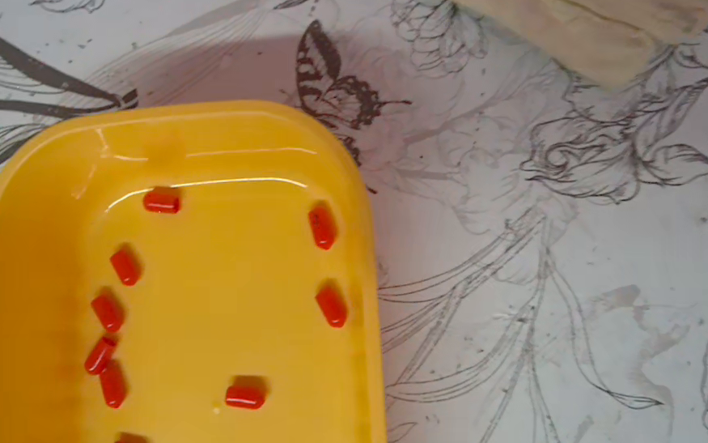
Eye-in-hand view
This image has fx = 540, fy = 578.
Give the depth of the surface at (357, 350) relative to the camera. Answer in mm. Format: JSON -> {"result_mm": 260}
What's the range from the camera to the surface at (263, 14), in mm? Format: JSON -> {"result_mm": 292}
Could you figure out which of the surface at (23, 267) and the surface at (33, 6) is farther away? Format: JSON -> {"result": "surface at (33, 6)"}
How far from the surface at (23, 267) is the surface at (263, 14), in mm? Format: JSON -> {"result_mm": 169}
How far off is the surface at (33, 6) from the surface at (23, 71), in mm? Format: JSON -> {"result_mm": 36}
